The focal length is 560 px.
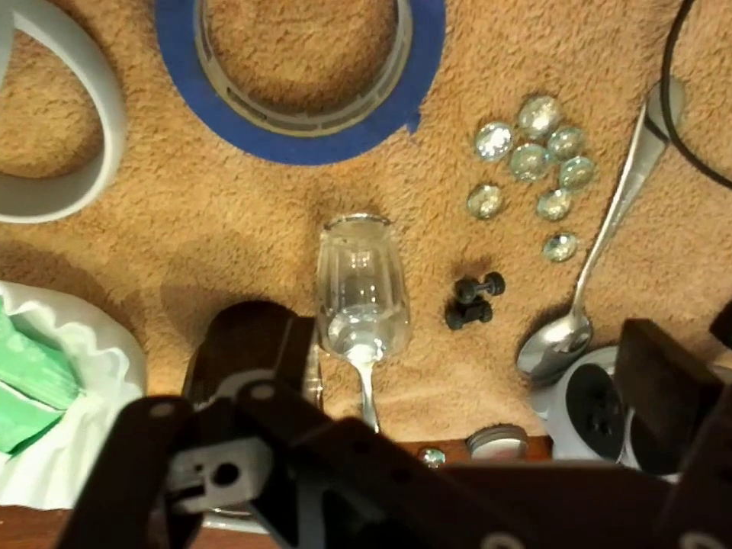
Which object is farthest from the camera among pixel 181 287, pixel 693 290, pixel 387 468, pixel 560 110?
pixel 693 290

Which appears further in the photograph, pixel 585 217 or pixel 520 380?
pixel 520 380

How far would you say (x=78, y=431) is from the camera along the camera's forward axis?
33.6 centimetres

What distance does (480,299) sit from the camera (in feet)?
1.025

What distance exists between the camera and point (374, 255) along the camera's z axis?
272 mm

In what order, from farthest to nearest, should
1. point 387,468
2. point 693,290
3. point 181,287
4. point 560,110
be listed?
point 693,290, point 181,287, point 560,110, point 387,468

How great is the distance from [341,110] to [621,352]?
150mm

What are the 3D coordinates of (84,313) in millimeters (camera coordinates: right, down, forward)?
(-132, 18, 260)

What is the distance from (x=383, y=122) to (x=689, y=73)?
14.5cm

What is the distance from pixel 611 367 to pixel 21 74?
0.359 m

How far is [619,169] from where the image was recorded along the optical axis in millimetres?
281

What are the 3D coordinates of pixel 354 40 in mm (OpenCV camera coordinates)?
(-5, -97, 232)

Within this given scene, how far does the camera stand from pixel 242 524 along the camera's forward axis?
0.422 m

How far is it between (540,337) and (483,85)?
159 millimetres

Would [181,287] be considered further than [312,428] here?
Yes

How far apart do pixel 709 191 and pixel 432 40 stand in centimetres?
18.0

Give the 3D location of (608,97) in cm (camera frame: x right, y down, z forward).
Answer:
(11.1, -8.1, 25.9)

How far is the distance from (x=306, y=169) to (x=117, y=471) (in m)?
0.192

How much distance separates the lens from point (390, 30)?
9.09 inches

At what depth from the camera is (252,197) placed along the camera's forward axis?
0.270 meters

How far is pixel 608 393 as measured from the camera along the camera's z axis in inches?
14.25

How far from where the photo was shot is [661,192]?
29.2 centimetres

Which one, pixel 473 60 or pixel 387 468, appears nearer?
pixel 387 468
